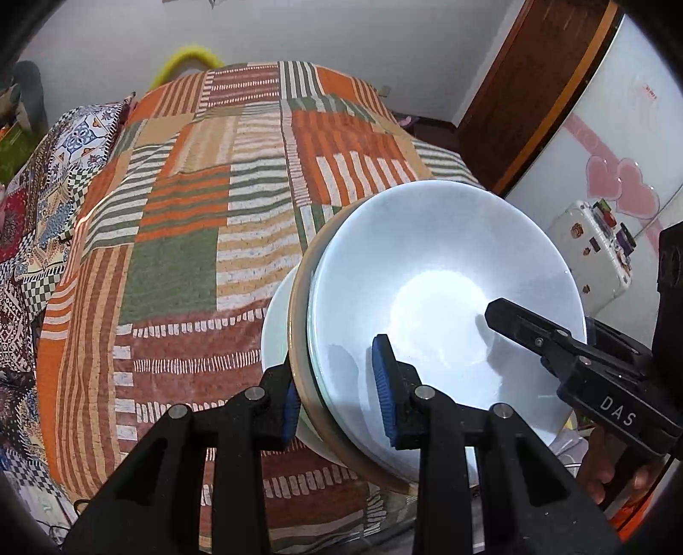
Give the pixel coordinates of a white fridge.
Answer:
(618, 149)

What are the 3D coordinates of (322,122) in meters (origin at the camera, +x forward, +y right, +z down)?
(0.411, -0.035, -0.275)

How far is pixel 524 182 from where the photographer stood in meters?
1.08

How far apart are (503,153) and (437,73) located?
79.5 cm

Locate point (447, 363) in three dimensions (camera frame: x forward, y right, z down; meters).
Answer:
(0.138, 0.061, 0.051)

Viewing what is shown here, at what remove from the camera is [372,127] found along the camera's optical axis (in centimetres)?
47.2

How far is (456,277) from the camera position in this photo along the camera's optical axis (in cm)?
15.3

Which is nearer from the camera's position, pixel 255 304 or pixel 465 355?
pixel 465 355

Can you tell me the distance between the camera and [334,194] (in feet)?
0.96

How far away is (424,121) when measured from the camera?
6.211ft

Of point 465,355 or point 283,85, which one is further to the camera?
point 283,85

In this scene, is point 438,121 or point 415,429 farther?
point 438,121

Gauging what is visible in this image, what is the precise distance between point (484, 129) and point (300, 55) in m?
1.53

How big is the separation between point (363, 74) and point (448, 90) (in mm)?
829

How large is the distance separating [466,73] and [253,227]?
2.30 meters

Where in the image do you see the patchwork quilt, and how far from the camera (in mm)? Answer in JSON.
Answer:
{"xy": [192, 213], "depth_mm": 260}

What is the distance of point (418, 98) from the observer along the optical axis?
1.66 metres

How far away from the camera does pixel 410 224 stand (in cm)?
13.5

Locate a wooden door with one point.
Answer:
(533, 86)

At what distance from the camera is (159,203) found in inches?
10.25
